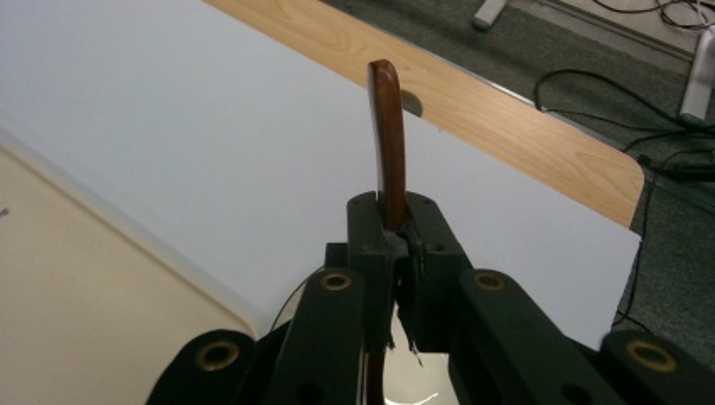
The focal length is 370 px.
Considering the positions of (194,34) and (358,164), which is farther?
(194,34)

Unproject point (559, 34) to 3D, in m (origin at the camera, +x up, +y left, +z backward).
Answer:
(0.640, -0.772, -1.390)

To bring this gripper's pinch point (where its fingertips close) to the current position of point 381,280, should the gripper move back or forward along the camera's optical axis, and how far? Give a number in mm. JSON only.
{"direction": "back", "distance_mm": 30}

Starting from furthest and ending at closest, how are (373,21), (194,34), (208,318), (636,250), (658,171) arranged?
1. (373,21)
2. (658,171)
3. (194,34)
4. (636,250)
5. (208,318)

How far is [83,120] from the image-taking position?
33.8 centimetres

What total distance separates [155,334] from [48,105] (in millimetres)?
250

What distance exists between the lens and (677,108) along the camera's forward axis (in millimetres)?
1263

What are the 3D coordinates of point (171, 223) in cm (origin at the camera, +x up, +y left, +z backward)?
(-1.8, 15.3, -30.2)

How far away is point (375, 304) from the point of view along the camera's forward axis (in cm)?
8.2

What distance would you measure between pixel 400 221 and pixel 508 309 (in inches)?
1.47

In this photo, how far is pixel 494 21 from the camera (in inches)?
55.16

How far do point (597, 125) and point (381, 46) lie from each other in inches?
43.87

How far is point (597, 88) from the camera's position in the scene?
1288mm

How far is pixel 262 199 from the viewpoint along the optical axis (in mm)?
315

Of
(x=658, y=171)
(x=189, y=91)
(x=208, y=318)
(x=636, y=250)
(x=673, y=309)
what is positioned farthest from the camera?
(x=658, y=171)

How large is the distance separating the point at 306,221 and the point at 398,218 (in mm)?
220

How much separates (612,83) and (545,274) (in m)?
1.349

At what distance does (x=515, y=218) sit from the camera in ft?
1.041

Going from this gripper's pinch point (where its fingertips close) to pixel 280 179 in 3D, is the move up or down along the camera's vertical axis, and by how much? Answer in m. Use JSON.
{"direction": "up", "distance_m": 0.026}

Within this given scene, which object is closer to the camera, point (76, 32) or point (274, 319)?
point (274, 319)

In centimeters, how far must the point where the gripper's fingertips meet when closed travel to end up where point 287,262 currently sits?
19.7

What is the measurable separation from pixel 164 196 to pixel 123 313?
0.318ft

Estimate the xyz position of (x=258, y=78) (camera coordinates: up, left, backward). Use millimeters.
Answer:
(125, 99, -369)

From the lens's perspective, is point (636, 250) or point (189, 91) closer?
point (636, 250)

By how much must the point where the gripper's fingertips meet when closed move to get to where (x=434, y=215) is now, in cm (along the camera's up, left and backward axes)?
(0.3, -1.1, 1.7)

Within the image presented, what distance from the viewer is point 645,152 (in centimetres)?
118.0

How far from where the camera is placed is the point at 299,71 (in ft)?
1.232
